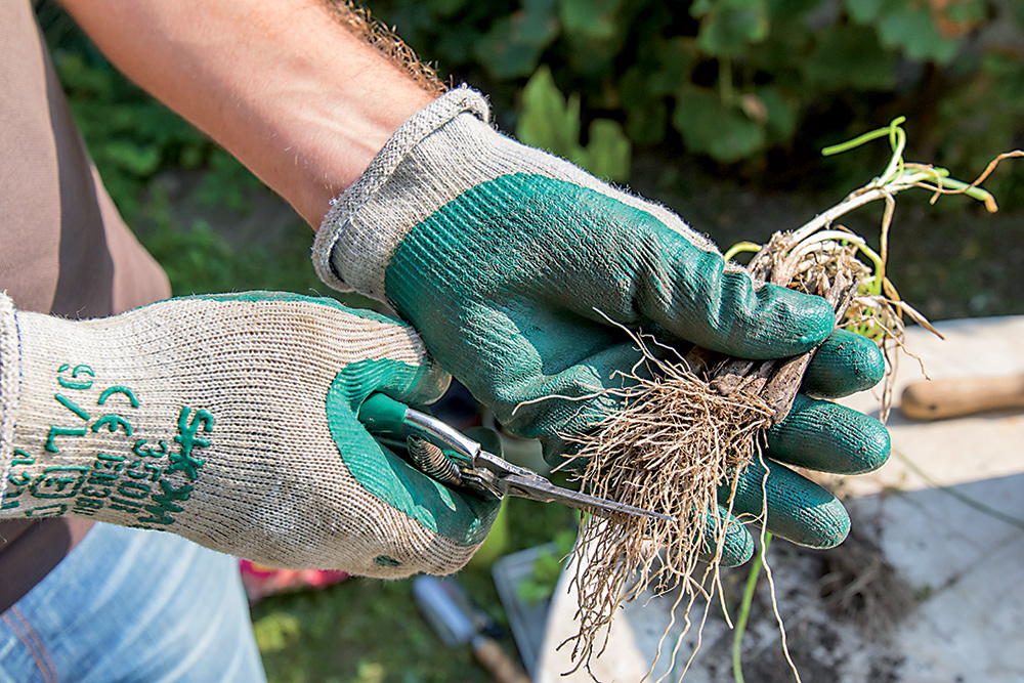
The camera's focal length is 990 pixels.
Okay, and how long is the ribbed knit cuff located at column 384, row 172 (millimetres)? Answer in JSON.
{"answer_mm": 91}

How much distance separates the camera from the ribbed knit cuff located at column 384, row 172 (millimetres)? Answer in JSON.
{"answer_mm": 380}

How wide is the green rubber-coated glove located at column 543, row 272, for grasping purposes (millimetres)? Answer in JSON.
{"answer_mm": 99}

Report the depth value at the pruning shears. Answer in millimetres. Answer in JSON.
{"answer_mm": 372}

